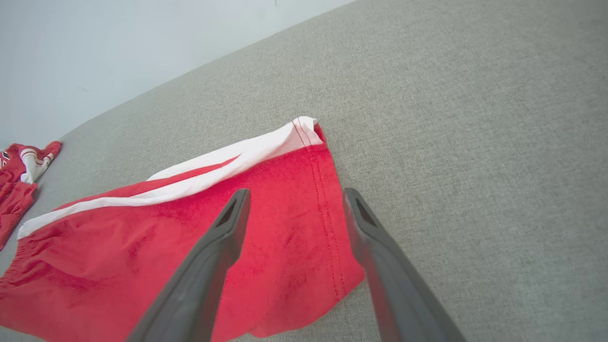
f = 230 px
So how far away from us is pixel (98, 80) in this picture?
0.585 m
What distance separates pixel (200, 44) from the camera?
0.527 m
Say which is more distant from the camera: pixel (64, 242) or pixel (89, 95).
Pixel (89, 95)
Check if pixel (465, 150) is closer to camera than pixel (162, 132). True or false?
True
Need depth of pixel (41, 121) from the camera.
0.682 m
